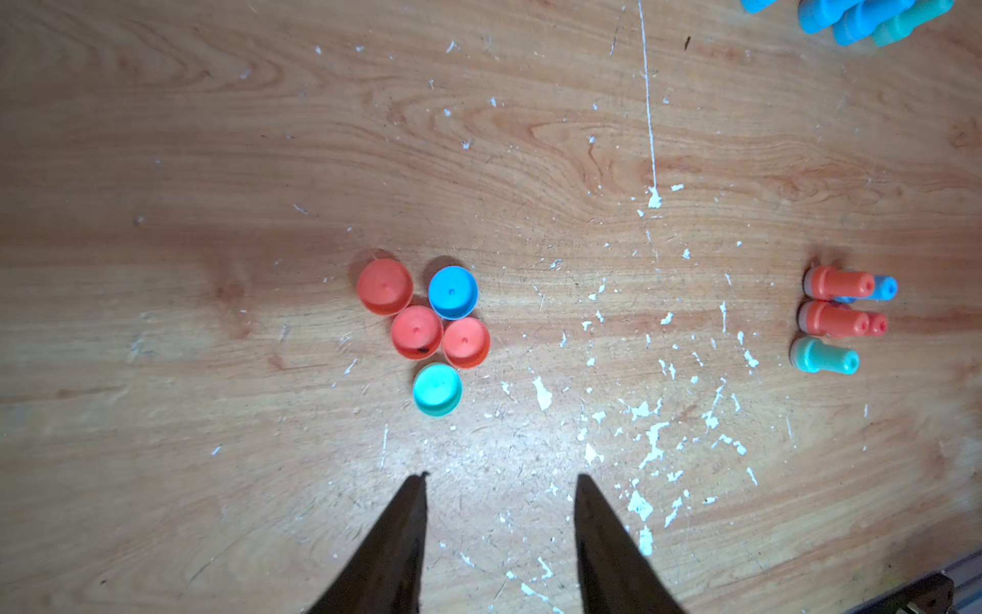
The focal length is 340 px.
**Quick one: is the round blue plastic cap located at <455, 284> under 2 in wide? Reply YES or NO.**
YES.

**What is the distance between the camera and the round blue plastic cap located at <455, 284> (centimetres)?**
Around 18.5 cm.

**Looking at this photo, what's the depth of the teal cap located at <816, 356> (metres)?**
Around 0.263 m.

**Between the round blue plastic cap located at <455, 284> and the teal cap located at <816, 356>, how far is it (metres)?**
Around 0.283 m.

